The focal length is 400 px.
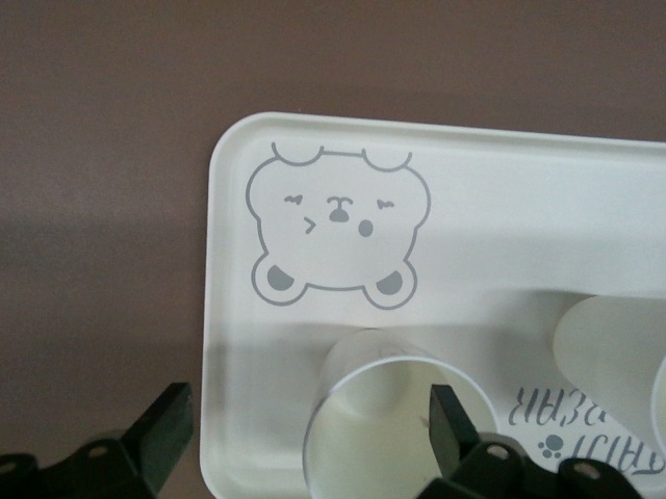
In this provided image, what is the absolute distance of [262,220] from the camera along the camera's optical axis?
0.735ft

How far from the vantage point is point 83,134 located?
21.9 centimetres

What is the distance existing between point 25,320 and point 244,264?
125 millimetres

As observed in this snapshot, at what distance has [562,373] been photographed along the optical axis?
0.24m

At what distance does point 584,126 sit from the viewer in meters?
0.24

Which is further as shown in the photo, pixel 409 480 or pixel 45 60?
pixel 45 60

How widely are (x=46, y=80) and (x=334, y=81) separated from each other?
6.15 inches

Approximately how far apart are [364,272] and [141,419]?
0.454ft

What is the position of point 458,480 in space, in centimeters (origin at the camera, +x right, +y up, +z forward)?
(2.7, -5.1, 8.9)

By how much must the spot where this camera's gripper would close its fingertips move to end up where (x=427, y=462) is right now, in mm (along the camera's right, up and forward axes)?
(55, -40, 33)

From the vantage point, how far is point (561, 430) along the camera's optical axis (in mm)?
245

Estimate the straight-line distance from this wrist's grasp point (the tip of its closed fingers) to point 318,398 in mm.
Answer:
7

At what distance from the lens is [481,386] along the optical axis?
0.24m

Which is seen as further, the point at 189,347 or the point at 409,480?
the point at 189,347

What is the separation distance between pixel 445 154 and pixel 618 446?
0.21m

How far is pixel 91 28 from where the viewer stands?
0.22 metres

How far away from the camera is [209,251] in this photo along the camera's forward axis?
0.699 feet

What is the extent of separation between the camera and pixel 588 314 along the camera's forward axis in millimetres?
218

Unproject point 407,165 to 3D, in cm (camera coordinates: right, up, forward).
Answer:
(4.0, 5.0, 22.8)

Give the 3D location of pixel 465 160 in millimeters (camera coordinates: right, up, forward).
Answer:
(74, 54, 230)

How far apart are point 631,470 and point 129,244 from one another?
332mm

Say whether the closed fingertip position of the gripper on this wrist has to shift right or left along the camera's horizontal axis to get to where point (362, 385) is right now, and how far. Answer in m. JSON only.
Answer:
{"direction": "right", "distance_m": 0.026}

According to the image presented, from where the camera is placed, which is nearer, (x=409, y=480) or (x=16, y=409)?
(x=409, y=480)

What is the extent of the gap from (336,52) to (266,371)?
0.18 m

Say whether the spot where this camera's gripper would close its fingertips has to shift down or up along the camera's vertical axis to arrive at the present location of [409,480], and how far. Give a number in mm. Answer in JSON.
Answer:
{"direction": "down", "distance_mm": 45}
